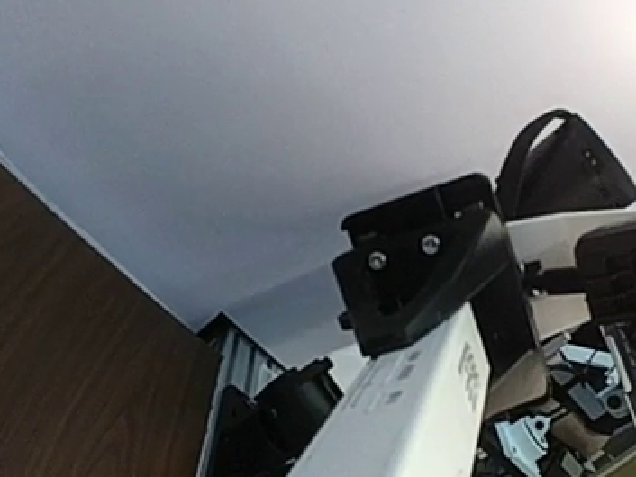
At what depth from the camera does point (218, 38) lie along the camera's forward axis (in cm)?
64.2

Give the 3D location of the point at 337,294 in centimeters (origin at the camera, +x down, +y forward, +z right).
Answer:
(7.1, 77.3, 2.5)

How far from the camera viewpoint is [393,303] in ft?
0.72

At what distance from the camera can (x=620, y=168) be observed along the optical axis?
0.895 feet

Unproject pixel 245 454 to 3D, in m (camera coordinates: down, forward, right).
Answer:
(0.216, 0.578, -0.073)

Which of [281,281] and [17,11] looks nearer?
[17,11]

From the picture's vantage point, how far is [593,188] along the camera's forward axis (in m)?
0.28

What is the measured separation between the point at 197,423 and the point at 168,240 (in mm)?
240

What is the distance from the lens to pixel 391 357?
0.16 meters

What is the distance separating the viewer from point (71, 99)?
0.66 metres

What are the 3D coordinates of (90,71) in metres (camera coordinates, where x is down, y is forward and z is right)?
(-0.195, 0.650, -0.260)

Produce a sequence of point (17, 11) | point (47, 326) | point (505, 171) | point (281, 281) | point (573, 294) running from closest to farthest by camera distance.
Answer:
point (573, 294) → point (505, 171) → point (47, 326) → point (17, 11) → point (281, 281)

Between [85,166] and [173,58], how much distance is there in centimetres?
17.1

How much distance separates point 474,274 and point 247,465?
0.46 metres

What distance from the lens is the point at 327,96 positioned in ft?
2.20

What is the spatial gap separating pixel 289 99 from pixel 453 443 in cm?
58.7

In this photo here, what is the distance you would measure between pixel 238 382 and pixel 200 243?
6.93 inches

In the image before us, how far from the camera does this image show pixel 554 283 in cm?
22.9

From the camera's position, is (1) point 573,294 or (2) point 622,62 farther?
(2) point 622,62

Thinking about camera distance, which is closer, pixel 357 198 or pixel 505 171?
pixel 505 171

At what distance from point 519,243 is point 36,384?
0.42 m

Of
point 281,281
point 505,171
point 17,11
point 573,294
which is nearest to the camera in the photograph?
point 573,294

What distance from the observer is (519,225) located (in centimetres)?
23.8
